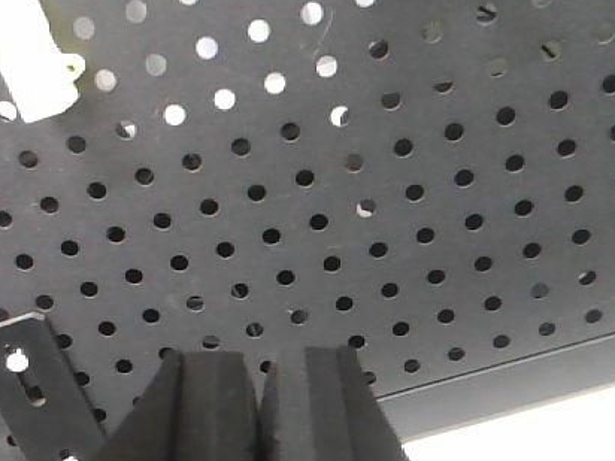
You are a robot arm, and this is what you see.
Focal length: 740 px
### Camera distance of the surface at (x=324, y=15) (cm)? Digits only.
21

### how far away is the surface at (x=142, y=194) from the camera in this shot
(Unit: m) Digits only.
0.22

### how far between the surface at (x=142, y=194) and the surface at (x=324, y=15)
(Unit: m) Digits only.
0.08

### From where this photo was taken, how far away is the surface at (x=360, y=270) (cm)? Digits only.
24

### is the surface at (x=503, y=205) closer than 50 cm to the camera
Yes

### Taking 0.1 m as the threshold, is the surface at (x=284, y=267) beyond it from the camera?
Yes

